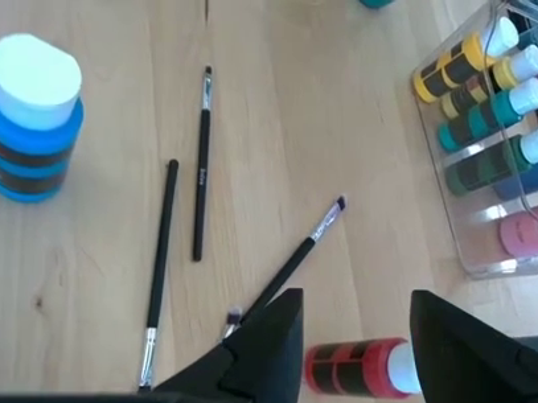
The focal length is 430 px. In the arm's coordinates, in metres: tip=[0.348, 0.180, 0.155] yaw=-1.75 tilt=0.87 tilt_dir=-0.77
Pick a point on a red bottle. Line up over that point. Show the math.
Red bottle: at (356, 367)
Going straight down, the gripper lands at: (177, 348)
Gap right in the image ~ 0.088 m
Gap up in the image ~ -0.010 m
Image right, in the arm's axes = (cos(yaw), sin(yaw)) = (cos(-1.75), sin(-1.75)) = (-0.178, -0.984)
Image up, in the arm's axes = (-sin(yaw), cos(yaw)) = (0.984, -0.178)
Move = gap right * image right + gap up * image up = 0.088 * (-0.178, -0.984) + (-0.010) * (0.984, -0.178) = (-0.026, -0.085) m
New position = tip + move = (0.348, 0.180) + (-0.026, -0.085) = (0.322, 0.095) m
Distance to move = sqrt((-0.026)**2 + (-0.085)**2) = 0.089 m
Already lined up (within 0.02 m)? 0.089 >= 0.02, so no
